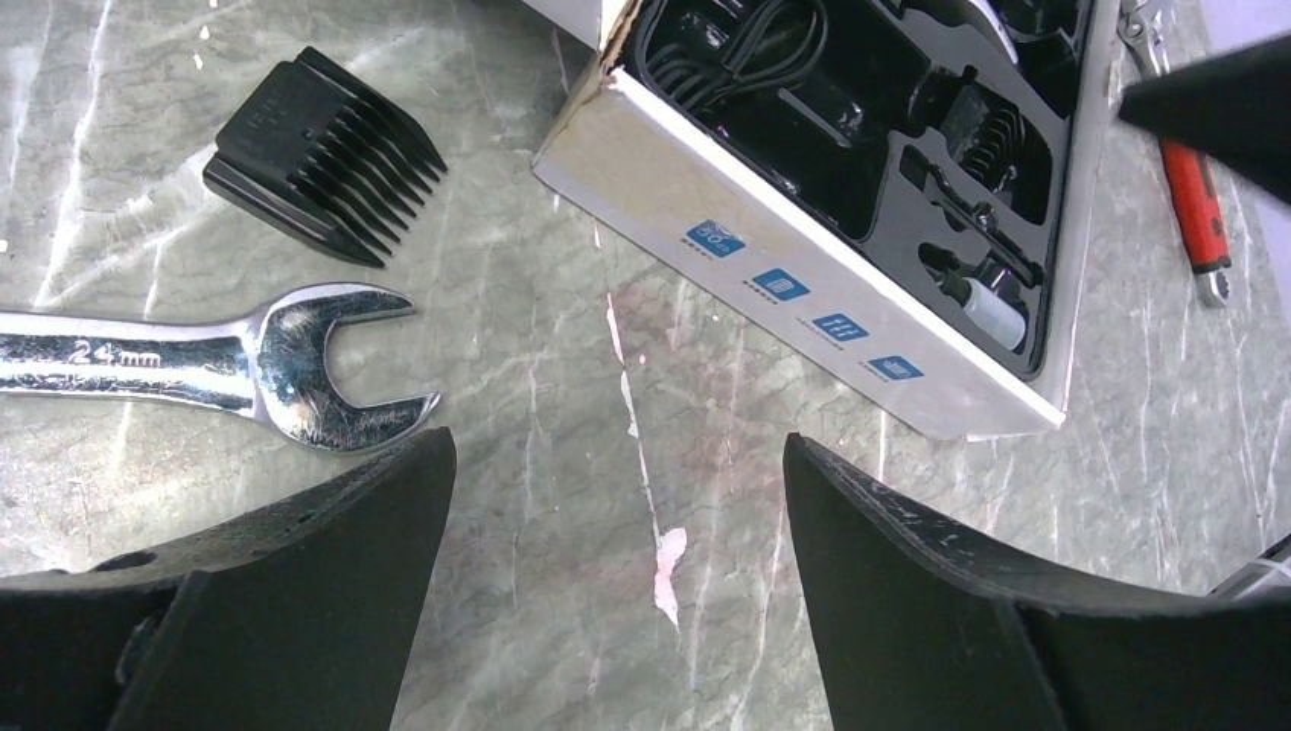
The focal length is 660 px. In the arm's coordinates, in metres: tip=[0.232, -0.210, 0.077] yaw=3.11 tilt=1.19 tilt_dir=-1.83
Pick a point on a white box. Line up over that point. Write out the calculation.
White box: pixel (634, 163)
Going straight down, the gripper lands at: (519, 469)
Offset right in the image ≈ 0.014 m
Offset up in the image ≈ 0.087 m
Image right, in the arm's axes = (cos(yaw), sin(yaw)) = (cos(3.11), sin(3.11)) = (-1.000, 0.032)
Image up, in the arm's axes = (-sin(yaw), cos(yaw)) = (-0.032, -1.000)
Move = offset right × image right + offset up × image up = 0.014 × (-1.000, 0.032) + 0.087 × (-0.032, -1.000) = (-0.017, -0.087) m
Goal = tip + move = (0.232, -0.210) + (-0.017, -0.087) = (0.215, -0.297) m
Distance to move = √((-0.017)² + (-0.087)²) = 0.089 m
Lined up already (within 0.02 m)? 0.089 ≥ 0.02, so no
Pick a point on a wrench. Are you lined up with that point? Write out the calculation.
Wrench: pixel (239, 366)
Going straight down, the gripper lands at: (519, 469)
Offset right in the image ≈ -0.078 m
Offset up in the image ≈ 0.021 m
Image right, in the arm's axes = (cos(yaw), sin(yaw)) = (cos(3.11), sin(3.11)) = (-1.000, 0.032)
Image up, in the arm's axes = (-sin(yaw), cos(yaw)) = (-0.032, -1.000)
Move = offset right × image right + offset up × image up = -0.078 × (-1.000, 0.032) + 0.021 × (-0.032, -1.000) = (0.077, -0.023) m
Goal = tip + move = (0.232, -0.210) + (0.077, -0.023) = (0.309, -0.233) m
Distance to move = √(0.077² + (-0.023)²) = 0.080 m
Lined up (within 0.02 m)? 0.080 ≥ 0.02, so no
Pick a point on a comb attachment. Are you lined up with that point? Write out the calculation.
Comb attachment: pixel (325, 163)
Going straight down, the gripper lands at: (519, 469)
Offset right in the image ≈ -0.066 m
Offset up in the image ≈ 0.080 m
Image right, in the arm's axes = (cos(yaw), sin(yaw)) = (cos(3.11), sin(3.11)) = (-1.000, 0.032)
Image up, in the arm's axes = (-sin(yaw), cos(yaw)) = (-0.032, -1.000)
Move = offset right × image right + offset up × image up = -0.066 × (-1.000, 0.032) + 0.080 × (-0.032, -1.000) = (0.063, -0.082) m
Goal = tip + move = (0.232, -0.210) + (0.063, -0.082) = (0.295, -0.292) m
Distance to move = √(0.063² + (-0.082)²) = 0.103 m
Lined up (within 0.02 m)? 0.103 ≥ 0.02, so no
